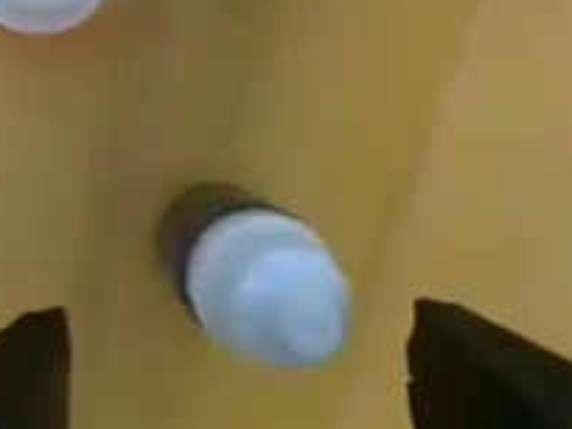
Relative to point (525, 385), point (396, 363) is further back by 6.7 cm.
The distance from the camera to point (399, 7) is 14.6 cm.
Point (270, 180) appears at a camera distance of 14.3 cm.
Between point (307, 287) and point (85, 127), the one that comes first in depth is point (307, 287).
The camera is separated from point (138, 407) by 14.2 cm.
